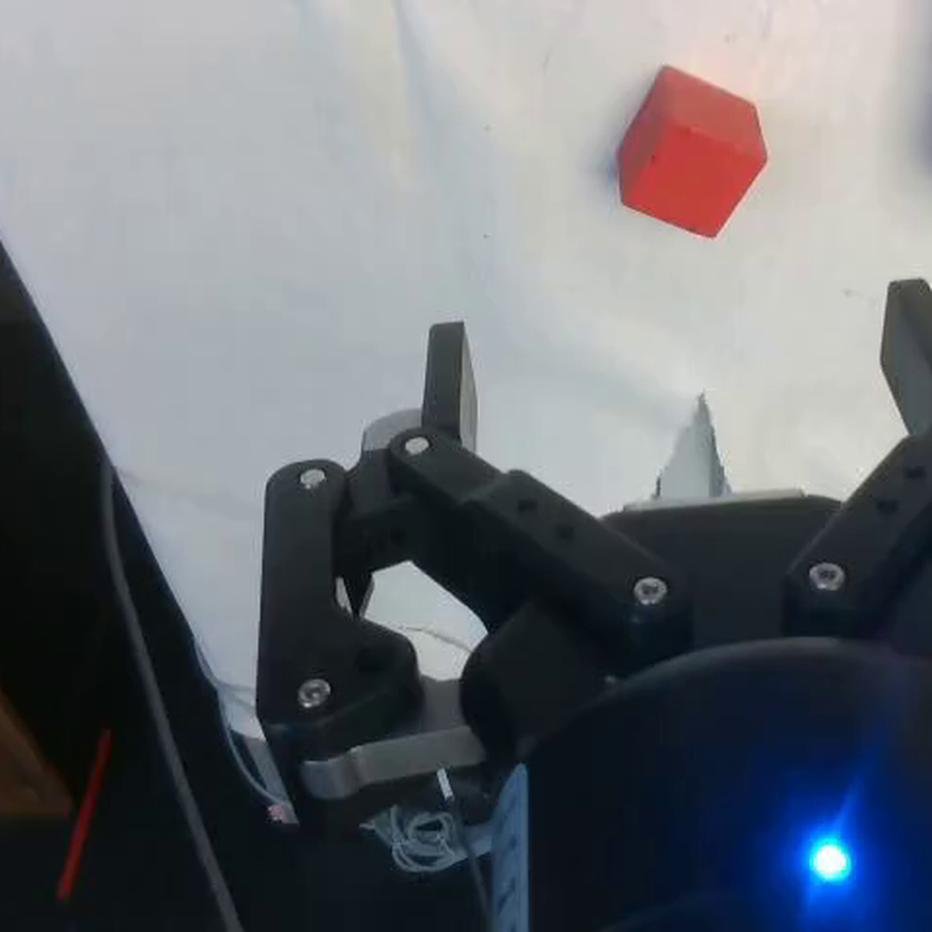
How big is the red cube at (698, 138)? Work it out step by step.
Actual span: about 6.7 cm
Endpoints: (662, 220), (722, 87)
Apparent span = sqrt((722 - 662)^2 + (220 - 87)^2) = 146 px
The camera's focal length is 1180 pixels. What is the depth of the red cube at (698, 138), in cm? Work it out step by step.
Distance = focal length * actual span / apparent span = 1180 * 6.7 / 146 = 54.2 cm
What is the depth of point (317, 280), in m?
0.65
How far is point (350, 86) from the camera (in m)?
0.56
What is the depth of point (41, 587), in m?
1.64
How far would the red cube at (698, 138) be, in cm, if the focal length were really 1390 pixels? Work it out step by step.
Distance = focal length * actual span / apparent span = 1390 * 6.7 / 146 = 63.8 cm
